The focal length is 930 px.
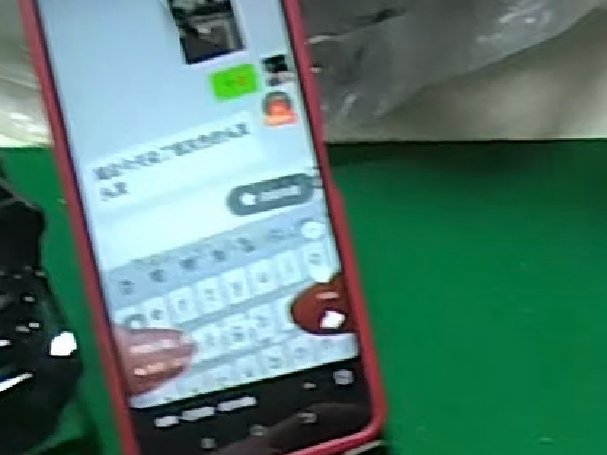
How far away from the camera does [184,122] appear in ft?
0.934

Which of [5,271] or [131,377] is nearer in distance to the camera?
[131,377]

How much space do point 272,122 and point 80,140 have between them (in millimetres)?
58

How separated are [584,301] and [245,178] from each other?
132 millimetres

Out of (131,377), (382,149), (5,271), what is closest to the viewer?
(131,377)

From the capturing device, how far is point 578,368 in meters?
0.316

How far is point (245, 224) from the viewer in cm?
28.5

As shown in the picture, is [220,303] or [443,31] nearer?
[220,303]

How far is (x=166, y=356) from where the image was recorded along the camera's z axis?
27.7cm

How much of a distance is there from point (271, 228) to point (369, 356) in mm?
50

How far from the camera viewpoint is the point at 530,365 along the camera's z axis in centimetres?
31.6

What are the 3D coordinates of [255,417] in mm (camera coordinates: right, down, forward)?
(-15, 58, 279)

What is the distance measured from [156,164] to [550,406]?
151 mm

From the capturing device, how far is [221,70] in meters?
0.287

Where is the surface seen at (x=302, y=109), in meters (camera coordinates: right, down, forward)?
(-0.001, -0.036, 0.289)

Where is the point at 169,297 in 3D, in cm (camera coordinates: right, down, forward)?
(-4.0, 2.1, 27.9)

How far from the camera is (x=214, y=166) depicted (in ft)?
0.933

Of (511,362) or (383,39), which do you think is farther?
(383,39)

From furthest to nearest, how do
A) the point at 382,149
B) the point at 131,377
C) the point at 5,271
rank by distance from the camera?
the point at 382,149 → the point at 5,271 → the point at 131,377

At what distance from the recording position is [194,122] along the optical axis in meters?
0.285

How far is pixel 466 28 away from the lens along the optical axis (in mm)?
401

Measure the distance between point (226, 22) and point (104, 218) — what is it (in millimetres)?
70
